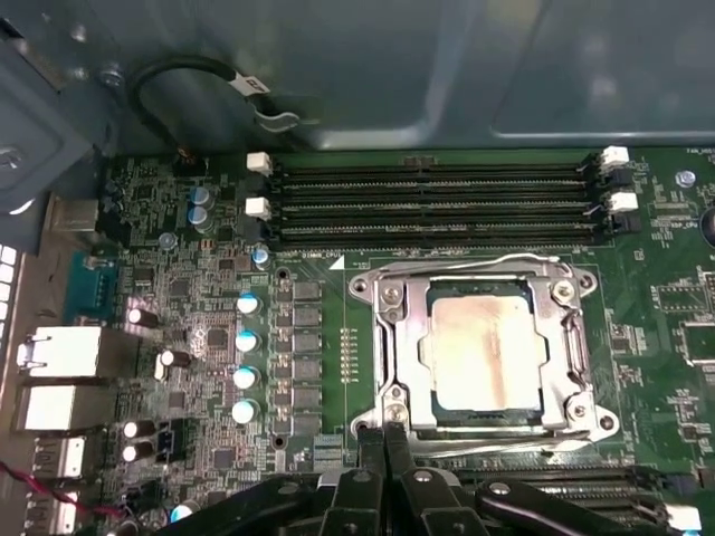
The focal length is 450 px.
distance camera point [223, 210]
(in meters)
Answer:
0.193 m
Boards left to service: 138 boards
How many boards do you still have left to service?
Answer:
138 boards
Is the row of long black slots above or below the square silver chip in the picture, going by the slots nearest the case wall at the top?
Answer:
Above
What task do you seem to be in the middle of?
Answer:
Working on a computer motherboard
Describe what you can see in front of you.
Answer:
A green circuit board sits inside a metal case, with a square silver chip in a metal frame, black memory slots, and black gripper fingers at the bottom edge.
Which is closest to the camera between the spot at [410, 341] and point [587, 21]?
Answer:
point [587, 21]
